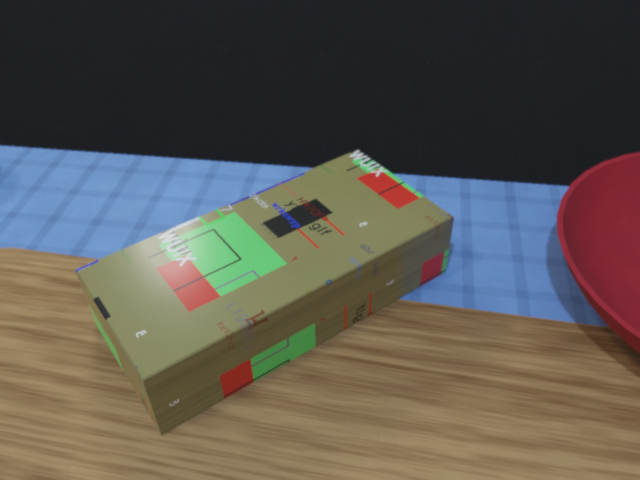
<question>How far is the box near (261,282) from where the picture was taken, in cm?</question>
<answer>30.5</answer>
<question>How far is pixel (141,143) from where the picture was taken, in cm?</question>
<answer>68.5</answer>
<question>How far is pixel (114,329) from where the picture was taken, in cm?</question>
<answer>28.5</answer>
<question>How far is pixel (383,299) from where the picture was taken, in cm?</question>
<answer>34.4</answer>
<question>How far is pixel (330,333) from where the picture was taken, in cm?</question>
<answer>33.0</answer>
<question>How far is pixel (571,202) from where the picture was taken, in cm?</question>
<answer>34.7</answer>
